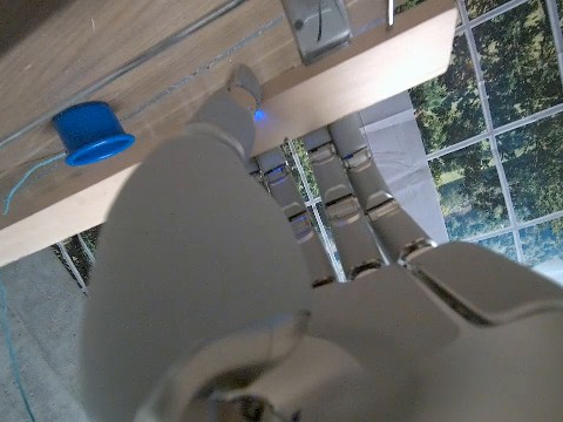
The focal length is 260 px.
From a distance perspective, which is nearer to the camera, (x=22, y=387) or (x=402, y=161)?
(x=402, y=161)

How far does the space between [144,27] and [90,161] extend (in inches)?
7.73

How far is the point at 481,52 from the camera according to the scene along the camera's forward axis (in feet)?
1.72

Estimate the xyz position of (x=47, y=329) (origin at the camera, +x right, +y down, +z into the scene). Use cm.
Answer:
(-75.9, 35.5, 82.3)

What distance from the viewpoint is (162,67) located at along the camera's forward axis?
1.011ft

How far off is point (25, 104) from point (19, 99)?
15mm

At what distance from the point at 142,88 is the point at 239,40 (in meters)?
0.14

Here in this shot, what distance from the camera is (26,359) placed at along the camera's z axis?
2.475 feet

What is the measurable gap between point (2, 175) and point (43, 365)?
708mm

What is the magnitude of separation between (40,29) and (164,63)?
0.14m

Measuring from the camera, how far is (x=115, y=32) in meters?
0.21

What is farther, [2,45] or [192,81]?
[192,81]

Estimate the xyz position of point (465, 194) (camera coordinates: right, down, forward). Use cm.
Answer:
(40.5, -3.4, 58.7)

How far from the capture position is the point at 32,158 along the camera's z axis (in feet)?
1.26

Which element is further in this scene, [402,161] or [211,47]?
[402,161]

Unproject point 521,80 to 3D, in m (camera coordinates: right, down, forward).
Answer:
(0.466, -0.233, 0.523)

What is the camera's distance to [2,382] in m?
0.70

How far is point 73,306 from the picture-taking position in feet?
2.99

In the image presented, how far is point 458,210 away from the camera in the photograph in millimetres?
598

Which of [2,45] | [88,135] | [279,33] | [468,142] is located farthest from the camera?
[468,142]

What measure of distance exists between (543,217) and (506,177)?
0.371 ft

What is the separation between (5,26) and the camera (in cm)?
16.2

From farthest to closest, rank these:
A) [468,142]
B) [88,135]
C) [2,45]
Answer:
[468,142] > [88,135] > [2,45]
